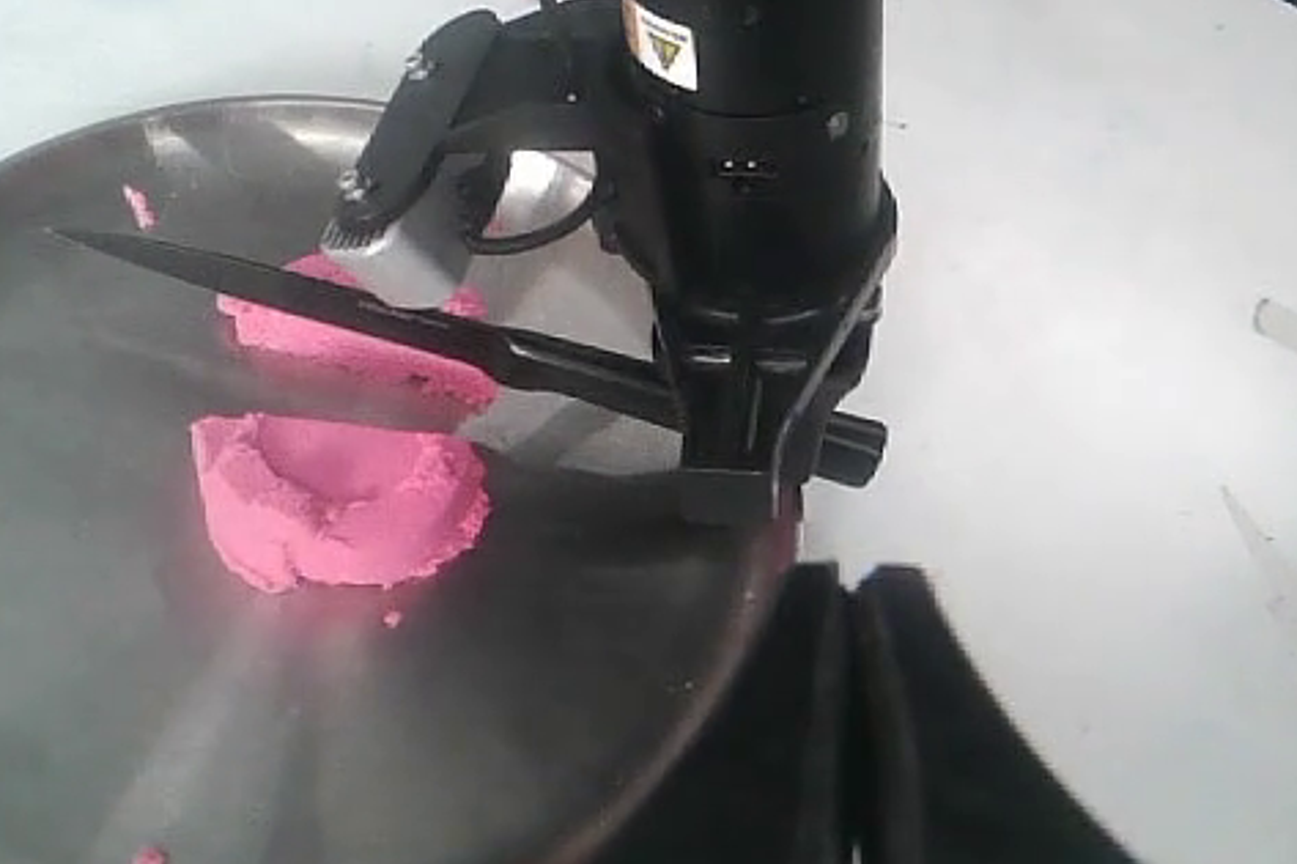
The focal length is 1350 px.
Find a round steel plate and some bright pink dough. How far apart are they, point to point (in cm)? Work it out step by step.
Round steel plate: pixel (360, 791), depth ≈ 33.1 cm
Bright pink dough: pixel (311, 500), depth ≈ 33.8 cm
Difference in the image plane ≈ 7.1 cm
Depth difference = 33.8 − 33.1 = 0.7 cm
Straight-line distance = √(difference in the image plane² + depth difference²) = √(7.1² + 0.7²) = 7.1 cm
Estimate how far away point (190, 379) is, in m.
0.38
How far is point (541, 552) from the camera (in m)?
0.38
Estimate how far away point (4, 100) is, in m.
0.41
